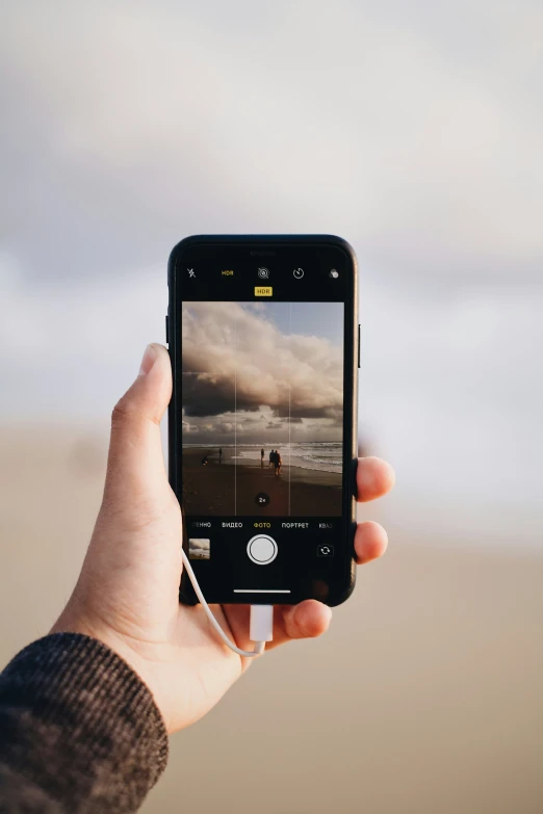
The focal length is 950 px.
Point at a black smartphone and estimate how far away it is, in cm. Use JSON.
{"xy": [263, 416], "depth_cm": 38.6}
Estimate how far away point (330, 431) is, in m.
0.388
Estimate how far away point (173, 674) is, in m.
0.348
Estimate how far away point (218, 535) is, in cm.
38.5
